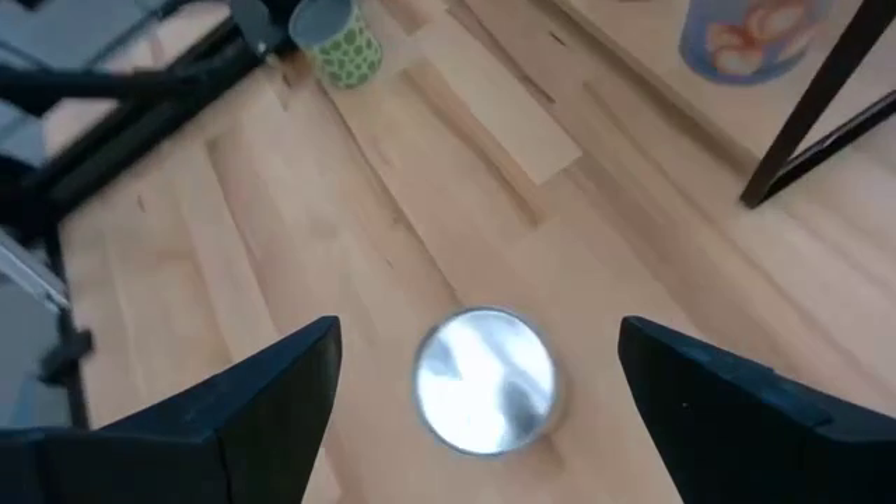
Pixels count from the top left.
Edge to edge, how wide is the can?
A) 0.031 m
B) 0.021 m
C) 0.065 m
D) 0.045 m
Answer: C
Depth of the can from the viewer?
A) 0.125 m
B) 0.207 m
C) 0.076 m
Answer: B
